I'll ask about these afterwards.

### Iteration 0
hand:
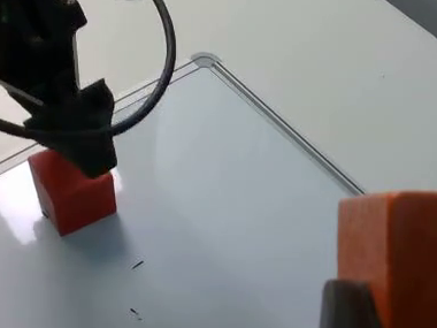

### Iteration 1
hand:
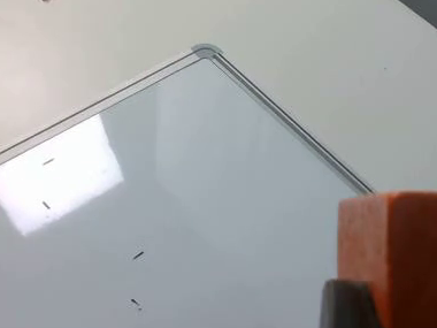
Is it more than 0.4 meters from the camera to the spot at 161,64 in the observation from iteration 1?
Yes

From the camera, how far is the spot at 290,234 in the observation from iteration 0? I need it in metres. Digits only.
0.586

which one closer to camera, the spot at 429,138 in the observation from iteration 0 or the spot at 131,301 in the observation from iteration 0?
spot at 131,301 in the observation from iteration 0

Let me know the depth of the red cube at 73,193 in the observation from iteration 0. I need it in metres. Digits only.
0.537

